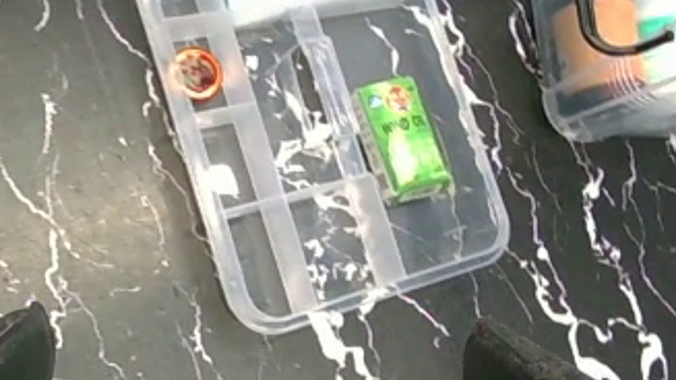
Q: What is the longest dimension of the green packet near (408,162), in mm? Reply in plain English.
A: Tip to tip, the green packet near (408,162) measures about 61 millimeters.
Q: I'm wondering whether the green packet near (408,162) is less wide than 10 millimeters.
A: Nope.
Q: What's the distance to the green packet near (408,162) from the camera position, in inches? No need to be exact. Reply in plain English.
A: The green packet near (408,162) appears at a camera distance of 16 inches.
